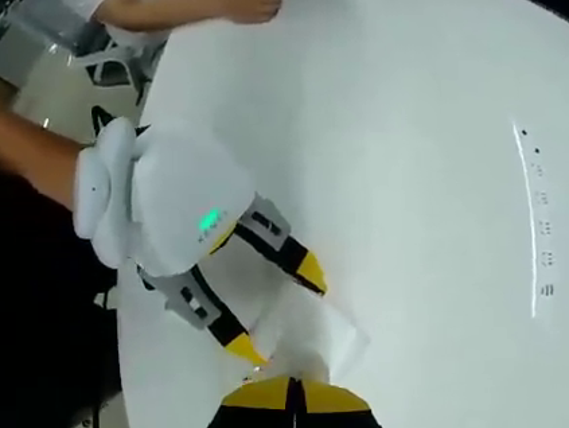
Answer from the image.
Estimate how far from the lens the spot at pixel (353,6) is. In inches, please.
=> Roughly 15.7 inches from the viewpoint.
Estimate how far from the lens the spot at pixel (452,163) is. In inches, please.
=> Roughly 12.2 inches from the viewpoint.
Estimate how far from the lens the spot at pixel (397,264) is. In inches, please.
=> Roughly 11.6 inches from the viewpoint.
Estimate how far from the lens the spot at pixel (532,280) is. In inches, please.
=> Roughly 10.2 inches from the viewpoint.
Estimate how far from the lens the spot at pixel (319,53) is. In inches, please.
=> Roughly 14.9 inches from the viewpoint.
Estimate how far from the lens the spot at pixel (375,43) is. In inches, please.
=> Roughly 14.6 inches from the viewpoint.
